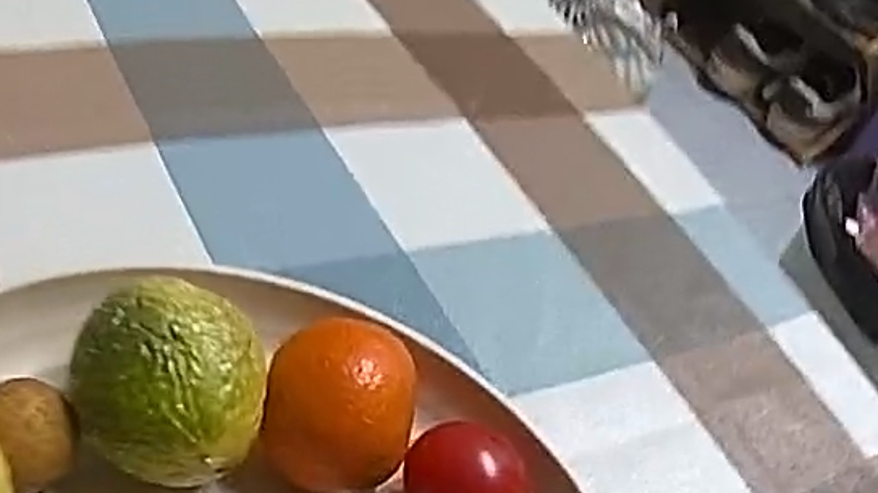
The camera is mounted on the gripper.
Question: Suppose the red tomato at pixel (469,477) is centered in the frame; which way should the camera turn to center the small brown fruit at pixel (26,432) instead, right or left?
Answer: left

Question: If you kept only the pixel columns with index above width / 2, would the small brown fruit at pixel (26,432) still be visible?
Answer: no

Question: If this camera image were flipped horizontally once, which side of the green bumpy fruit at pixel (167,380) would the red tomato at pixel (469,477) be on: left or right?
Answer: left

